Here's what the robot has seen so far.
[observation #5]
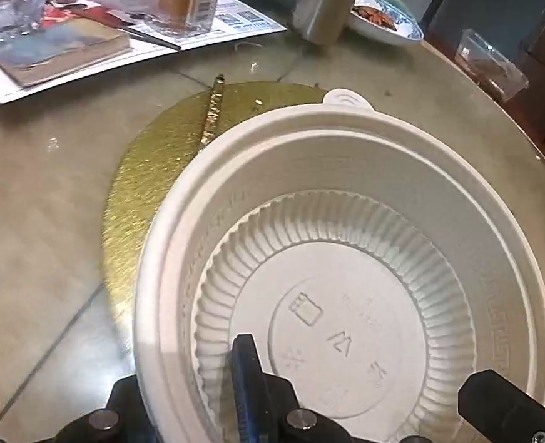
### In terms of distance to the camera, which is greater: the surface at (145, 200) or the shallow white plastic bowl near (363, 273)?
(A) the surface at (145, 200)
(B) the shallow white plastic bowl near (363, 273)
A

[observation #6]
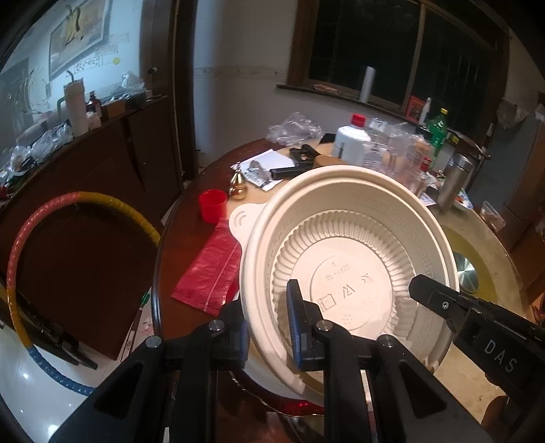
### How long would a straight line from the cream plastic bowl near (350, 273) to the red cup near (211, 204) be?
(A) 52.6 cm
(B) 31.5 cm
B

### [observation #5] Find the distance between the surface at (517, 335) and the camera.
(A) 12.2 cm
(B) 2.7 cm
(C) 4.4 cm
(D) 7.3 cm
A

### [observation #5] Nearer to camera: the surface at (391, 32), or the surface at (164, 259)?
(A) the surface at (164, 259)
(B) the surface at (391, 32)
A

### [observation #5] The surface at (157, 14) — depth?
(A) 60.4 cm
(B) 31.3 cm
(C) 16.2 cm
B

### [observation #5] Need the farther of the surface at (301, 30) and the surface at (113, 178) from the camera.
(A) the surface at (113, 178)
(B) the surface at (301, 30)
B

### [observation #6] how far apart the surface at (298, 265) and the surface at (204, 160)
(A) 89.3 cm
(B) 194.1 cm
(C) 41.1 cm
B

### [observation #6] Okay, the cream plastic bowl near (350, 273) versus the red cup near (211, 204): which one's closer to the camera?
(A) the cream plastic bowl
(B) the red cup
A

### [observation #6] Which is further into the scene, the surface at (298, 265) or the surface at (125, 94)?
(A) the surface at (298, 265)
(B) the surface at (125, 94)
B

